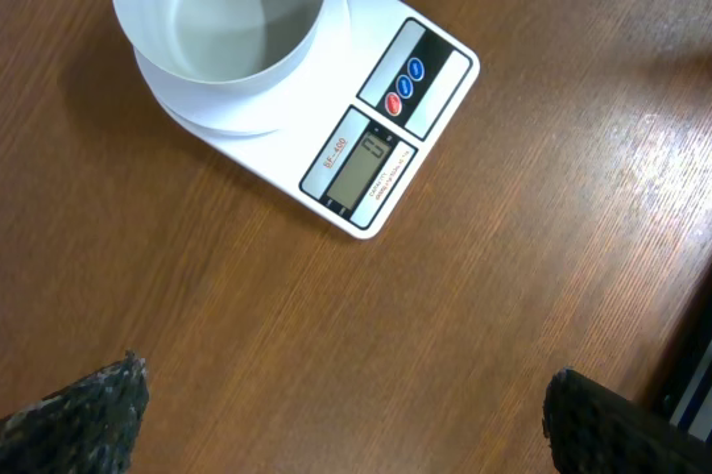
1. Which horizontal and vertical shift centers the end effector on the scale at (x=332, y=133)? Answer in a sentence.
Translate 1.3 cm left and 0.8 cm up.
2. How far ahead of the fingertips is the display, measured along the gripper's pointing direction? Tell me briefly.
21.6 cm along the approach axis.
3. How far away from the viewer does the scale sit? Tell me briefly.
Estimated at 28.9 cm.
